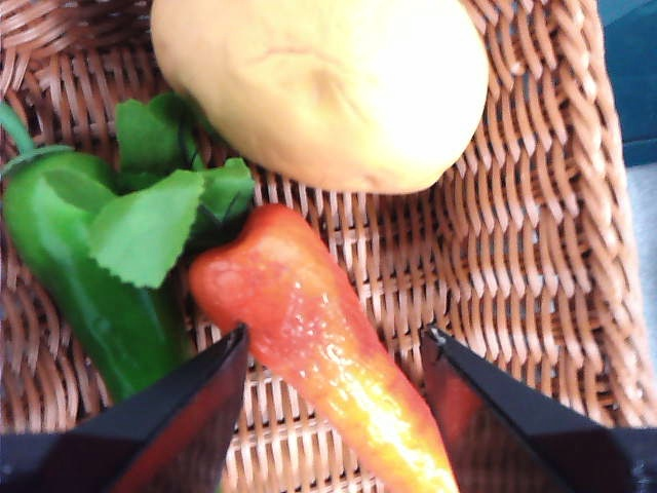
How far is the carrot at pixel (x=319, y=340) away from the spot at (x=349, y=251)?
53mm
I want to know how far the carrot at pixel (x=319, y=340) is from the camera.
124mm
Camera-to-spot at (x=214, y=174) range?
126mm
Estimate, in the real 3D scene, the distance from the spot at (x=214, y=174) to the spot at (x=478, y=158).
87mm
